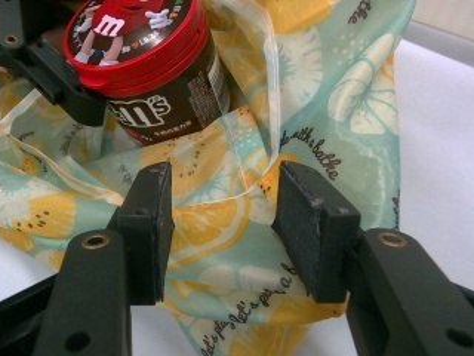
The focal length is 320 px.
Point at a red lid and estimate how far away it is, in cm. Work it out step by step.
Location: (134, 40)
Opposite edges: (64, 48), (200, 48)
Size in pixels = 200 - 64 = 136 px
True size ~ 6.1 cm
Depth = focal length * true size / size in pixels = 320 * 6.1 / 136 = 14.4 cm
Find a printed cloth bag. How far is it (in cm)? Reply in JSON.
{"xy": [231, 300], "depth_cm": 11.7}
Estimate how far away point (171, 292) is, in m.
0.12
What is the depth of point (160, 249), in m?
0.08
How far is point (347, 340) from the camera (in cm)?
12.6
